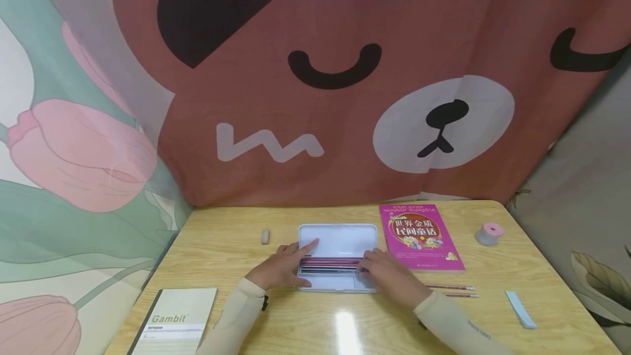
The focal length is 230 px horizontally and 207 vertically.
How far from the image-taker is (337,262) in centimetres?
60.2

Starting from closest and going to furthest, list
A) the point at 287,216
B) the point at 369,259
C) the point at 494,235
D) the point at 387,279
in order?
the point at 387,279, the point at 369,259, the point at 494,235, the point at 287,216

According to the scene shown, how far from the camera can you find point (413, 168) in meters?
0.643

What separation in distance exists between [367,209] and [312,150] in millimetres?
278

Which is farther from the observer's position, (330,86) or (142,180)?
(142,180)

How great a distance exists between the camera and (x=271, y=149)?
2.054ft

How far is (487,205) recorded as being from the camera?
718 millimetres

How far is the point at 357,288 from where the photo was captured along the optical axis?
53.9 centimetres

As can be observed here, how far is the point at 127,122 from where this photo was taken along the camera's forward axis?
21.52 inches

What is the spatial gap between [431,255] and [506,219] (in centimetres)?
28.8

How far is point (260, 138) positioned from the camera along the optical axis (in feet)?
1.997

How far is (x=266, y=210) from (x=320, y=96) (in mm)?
444

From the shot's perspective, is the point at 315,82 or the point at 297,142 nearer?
the point at 315,82

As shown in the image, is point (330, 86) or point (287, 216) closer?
point (330, 86)

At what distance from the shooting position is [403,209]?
71.4cm

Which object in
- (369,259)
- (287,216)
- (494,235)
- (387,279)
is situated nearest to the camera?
(387,279)

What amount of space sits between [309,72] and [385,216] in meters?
0.488

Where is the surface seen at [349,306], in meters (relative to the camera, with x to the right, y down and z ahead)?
(0.081, 0.316, 0.516)

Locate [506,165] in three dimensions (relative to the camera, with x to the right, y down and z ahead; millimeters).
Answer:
(530, -37, 639)

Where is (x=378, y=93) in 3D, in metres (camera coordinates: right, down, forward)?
(0.140, -0.201, 0.500)

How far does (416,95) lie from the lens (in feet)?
1.644

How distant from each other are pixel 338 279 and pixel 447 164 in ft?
1.462

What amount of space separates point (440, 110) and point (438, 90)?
0.055 meters
